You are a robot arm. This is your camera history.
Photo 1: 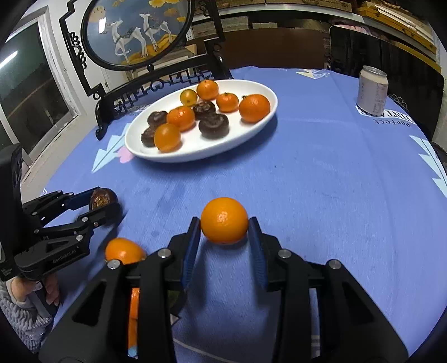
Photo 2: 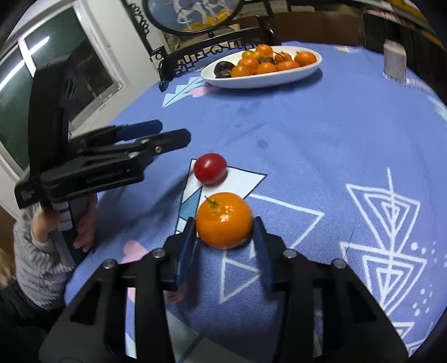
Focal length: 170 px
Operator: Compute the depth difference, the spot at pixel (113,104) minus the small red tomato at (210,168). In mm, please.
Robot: ~909 millimeters.
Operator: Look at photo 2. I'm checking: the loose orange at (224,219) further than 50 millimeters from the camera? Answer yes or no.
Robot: Yes.
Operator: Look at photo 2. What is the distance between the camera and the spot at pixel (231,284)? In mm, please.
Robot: ~102 millimeters.
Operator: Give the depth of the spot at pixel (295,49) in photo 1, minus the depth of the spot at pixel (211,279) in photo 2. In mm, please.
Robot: 630 millimeters.
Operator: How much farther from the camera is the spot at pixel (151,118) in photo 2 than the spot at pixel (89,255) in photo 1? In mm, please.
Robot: 184 millimeters.
